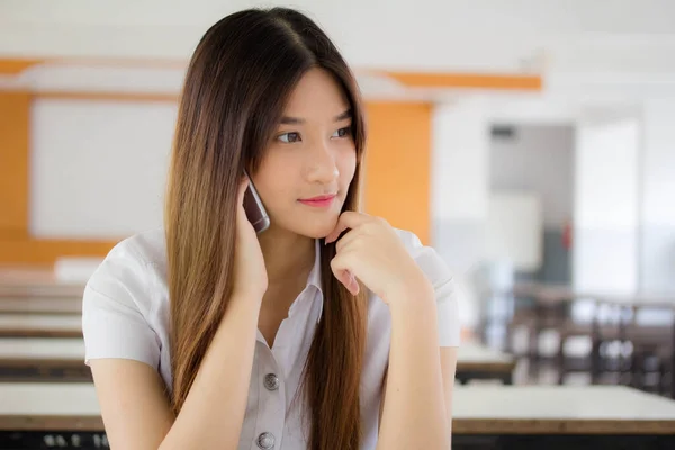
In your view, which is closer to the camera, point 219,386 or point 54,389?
point 219,386

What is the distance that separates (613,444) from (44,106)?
870 cm

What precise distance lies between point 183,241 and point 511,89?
18.1ft

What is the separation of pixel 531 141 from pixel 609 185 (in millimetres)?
2544

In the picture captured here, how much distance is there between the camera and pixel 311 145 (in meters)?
1.41

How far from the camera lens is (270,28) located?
1396 mm

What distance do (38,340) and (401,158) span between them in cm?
653

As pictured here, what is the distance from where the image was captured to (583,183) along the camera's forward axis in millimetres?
11039

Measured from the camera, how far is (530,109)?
10836mm

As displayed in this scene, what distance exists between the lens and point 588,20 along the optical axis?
6074mm

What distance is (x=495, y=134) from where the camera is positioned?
12.9m

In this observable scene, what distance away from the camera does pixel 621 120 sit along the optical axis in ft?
34.6

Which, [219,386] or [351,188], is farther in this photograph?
[351,188]

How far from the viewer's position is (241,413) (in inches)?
52.6

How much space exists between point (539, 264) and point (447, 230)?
3.45 metres

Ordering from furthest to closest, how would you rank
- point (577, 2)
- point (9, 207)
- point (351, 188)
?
point (9, 207)
point (577, 2)
point (351, 188)

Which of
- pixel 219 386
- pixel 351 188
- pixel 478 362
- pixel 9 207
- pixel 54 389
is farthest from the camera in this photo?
pixel 9 207

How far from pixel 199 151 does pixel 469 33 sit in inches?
194

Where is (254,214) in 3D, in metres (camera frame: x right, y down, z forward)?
(-0.15, -0.02, 1.49)

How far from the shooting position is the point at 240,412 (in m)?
1.33

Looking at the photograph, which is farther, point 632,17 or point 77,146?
point 77,146

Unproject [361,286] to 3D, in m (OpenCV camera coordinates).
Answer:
(0.05, 0.11, 1.56)

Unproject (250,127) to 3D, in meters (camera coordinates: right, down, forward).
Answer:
(-0.14, -0.16, 1.38)
